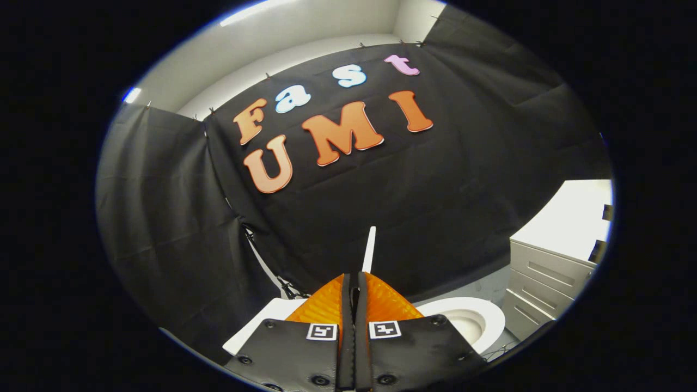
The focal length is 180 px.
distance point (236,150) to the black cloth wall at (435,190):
1.333 m.
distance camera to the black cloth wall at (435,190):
0.916 m.
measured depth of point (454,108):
0.824 m.
